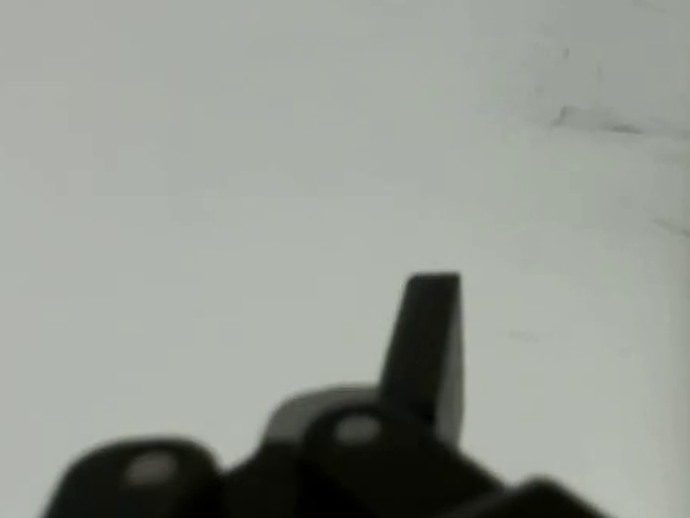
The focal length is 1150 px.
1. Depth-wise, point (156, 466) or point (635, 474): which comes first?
Point (156, 466)
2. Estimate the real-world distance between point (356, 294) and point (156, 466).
141 mm
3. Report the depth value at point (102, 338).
275 mm
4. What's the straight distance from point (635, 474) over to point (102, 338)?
123 mm
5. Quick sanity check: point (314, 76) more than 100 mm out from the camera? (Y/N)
Y
